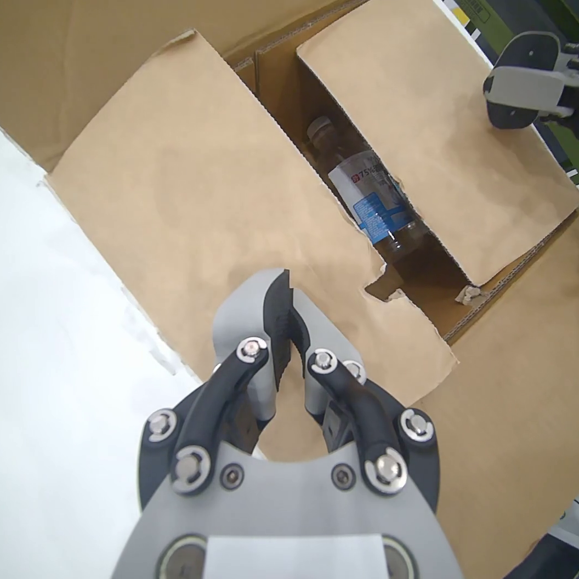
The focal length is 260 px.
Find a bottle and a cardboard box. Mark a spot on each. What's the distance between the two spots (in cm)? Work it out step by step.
Bottle: at (360, 181), depth ≈ 27.0 cm
Cardboard box: at (185, 181), depth ≈ 15.0 cm
Offset in the image plane ≈ 14.3 cm
Depth offset = 27.0 - 15.0 = 12.0 cm
Distance = sqrt(offset in the image plane^2 + depth offset^2) = sqrt(14.3^2 + 12.0^2) = 18.7 cm
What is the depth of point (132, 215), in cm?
15.1
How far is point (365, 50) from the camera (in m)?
0.18
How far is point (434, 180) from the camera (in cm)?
18.3
